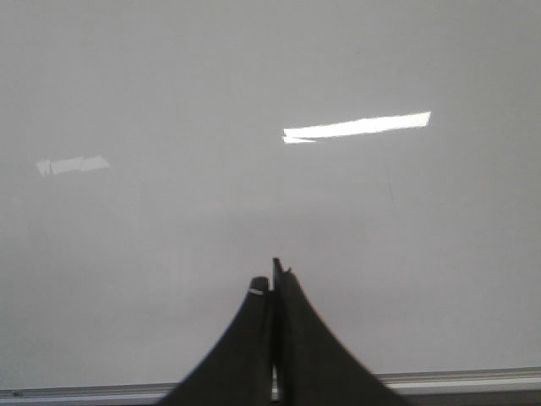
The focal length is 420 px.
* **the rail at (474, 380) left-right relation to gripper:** Right.
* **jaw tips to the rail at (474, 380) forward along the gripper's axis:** 6 inches.
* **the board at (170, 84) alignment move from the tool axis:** Left 4 inches, up 1 inch.
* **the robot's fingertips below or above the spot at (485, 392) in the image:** Above.
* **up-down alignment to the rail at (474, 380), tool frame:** Move 7 inches down.
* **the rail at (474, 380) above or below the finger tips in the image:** Below.
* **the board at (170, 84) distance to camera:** 14 inches.
